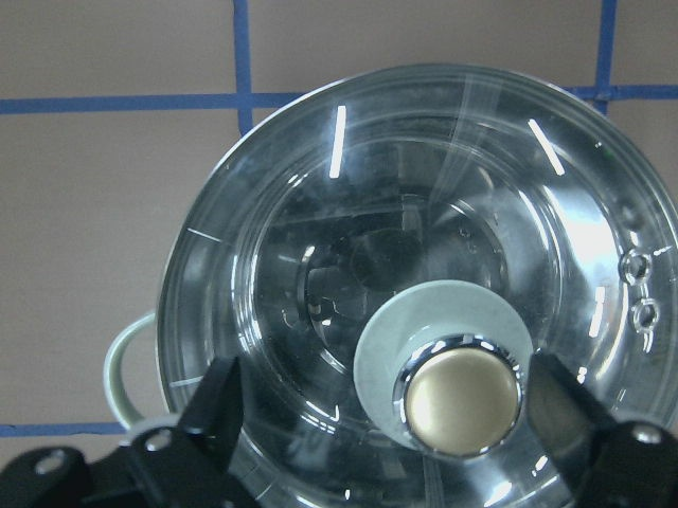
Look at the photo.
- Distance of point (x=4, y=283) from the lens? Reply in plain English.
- 35.5 centimetres.
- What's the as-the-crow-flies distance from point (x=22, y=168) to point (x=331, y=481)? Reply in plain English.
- It comes to 29.2 centimetres.
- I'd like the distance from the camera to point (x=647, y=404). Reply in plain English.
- About 23.0 centimetres.
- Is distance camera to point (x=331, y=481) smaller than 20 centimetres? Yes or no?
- No.
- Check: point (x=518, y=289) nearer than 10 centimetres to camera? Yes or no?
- No.
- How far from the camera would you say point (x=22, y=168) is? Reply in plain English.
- Point (x=22, y=168) sits about 34.2 centimetres away.
